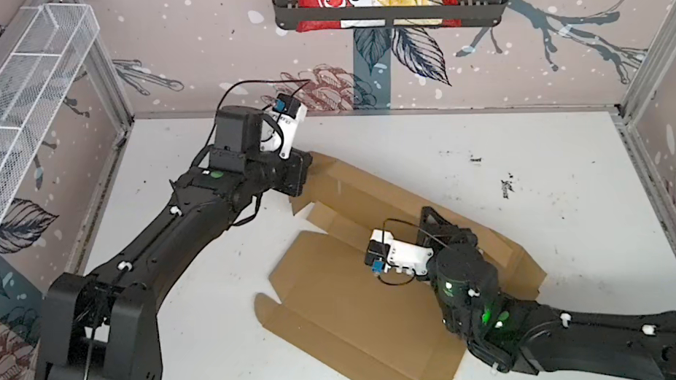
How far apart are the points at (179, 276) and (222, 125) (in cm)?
21.2
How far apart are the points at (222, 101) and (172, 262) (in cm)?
23.8
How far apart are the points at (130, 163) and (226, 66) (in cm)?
30.1
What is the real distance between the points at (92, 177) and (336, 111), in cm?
56.3
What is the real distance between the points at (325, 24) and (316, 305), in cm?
48.9
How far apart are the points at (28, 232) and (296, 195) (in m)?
0.503
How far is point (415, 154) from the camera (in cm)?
115.3
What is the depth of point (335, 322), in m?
0.911
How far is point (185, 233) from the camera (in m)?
0.562
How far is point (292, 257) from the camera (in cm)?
98.1
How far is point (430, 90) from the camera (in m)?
1.237
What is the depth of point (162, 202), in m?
1.082
